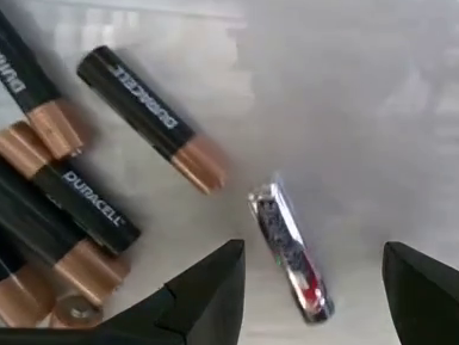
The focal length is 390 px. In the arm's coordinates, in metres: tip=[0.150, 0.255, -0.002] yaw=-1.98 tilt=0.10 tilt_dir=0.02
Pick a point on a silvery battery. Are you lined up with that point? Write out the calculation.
Silvery battery: at (290, 252)
Where the gripper would land: (303, 260)
Error right in the image ≈ -0.004 m
Error up in the image ≈ 0.002 m
Image right, in the arm's axes = (cos(yaw), sin(yaw)) = (cos(-1.98), sin(-1.98)) = (-0.398, -0.917)
Image up, in the arm's axes = (-sin(yaw), cos(yaw)) = (0.917, -0.398)
Move = error right × image right + error up × image up = -0.004 × (-0.398, -0.917) + 0.002 × (0.917, -0.398) = (0.003, 0.003) m
Goal = tip + move = (0.150, 0.255) + (0.003, 0.003) = (0.153, 0.258) m
Distance to move = √(0.003² + 0.003²) = 0.004 m
Lined up (within 0.02 m)? 0.004 < 0.02, so yes
